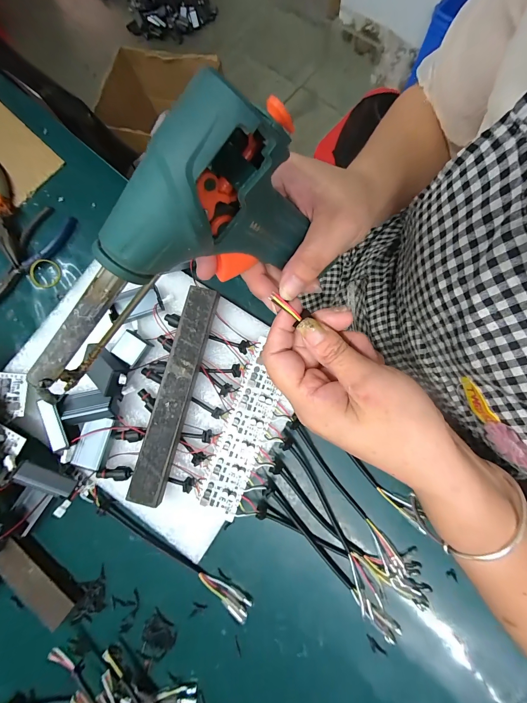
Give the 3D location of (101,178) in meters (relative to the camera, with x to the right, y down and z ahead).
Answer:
(-0.203, -0.221, 0.357)

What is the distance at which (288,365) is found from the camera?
17.1 cm

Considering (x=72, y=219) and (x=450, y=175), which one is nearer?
(x=450, y=175)

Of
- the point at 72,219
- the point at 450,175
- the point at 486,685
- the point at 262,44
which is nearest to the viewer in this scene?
the point at 450,175

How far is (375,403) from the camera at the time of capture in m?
0.147

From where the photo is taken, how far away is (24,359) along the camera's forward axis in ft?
1.013

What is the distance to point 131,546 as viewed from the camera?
1.009ft

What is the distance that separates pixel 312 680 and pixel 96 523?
25.3 centimetres

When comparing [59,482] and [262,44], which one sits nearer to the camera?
[59,482]

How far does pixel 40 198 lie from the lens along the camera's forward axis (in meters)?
0.357

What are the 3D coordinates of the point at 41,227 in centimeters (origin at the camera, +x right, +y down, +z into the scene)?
(-26.7, -15.3, 35.1)

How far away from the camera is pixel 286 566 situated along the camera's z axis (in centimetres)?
29.0

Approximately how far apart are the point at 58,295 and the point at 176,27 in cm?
153.0

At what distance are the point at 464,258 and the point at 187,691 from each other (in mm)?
433

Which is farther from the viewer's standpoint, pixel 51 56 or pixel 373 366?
pixel 51 56

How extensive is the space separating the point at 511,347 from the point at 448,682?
1.037 feet

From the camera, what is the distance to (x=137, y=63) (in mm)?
794

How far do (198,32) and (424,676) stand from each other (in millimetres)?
1946

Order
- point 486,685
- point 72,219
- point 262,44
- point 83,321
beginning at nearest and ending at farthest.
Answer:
point 83,321, point 486,685, point 72,219, point 262,44

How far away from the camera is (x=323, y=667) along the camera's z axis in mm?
277

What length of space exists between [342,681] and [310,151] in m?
1.487

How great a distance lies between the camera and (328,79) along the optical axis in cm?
113.0

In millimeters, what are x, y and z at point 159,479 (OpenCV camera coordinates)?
(-93, 114, 273)
